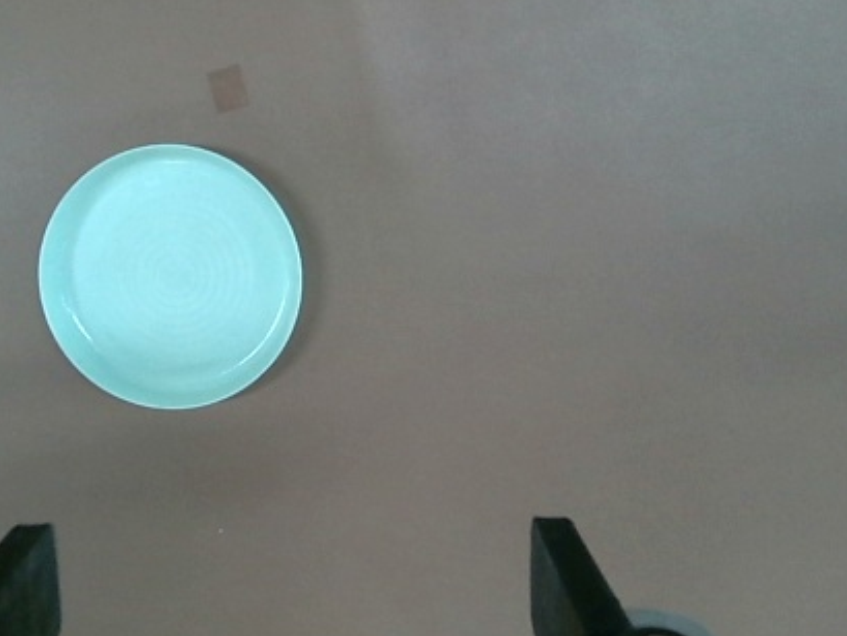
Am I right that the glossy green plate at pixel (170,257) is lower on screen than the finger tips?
no

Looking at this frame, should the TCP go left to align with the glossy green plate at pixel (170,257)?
yes

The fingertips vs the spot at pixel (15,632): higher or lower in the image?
higher

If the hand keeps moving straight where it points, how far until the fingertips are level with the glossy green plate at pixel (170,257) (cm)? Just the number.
40.5

